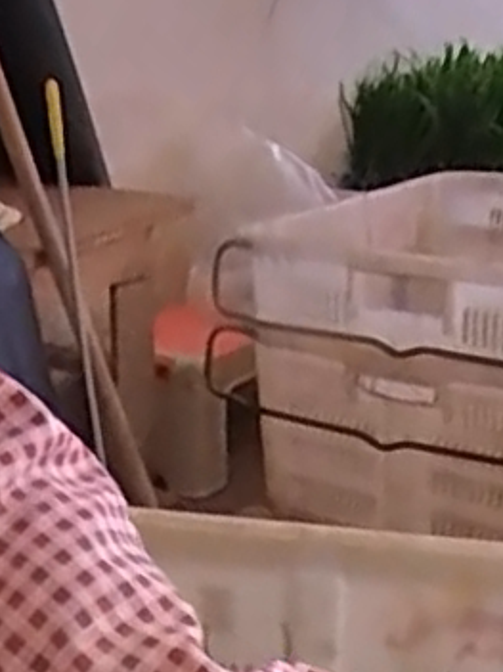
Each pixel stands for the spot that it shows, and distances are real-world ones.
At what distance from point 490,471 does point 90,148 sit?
656 mm

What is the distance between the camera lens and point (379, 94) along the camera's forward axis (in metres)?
2.48

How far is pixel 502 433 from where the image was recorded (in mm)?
1270

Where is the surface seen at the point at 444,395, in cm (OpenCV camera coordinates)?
(21.2, 6.5, 128.6)

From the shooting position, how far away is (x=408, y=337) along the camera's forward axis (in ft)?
4.26

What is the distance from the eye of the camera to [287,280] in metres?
1.40

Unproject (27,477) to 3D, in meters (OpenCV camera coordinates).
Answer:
(-0.064, 0.041, 0.338)

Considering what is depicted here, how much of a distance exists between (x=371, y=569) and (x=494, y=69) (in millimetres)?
2005

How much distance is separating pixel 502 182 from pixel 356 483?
0.78 meters

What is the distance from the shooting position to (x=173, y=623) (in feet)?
1.04

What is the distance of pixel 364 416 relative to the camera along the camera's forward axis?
1.36 meters

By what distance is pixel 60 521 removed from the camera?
329mm

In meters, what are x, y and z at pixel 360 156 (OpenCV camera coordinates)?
(0.239, -0.394, 2.571)

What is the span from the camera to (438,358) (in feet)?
4.17

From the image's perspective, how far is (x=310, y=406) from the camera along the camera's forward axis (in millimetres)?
1397
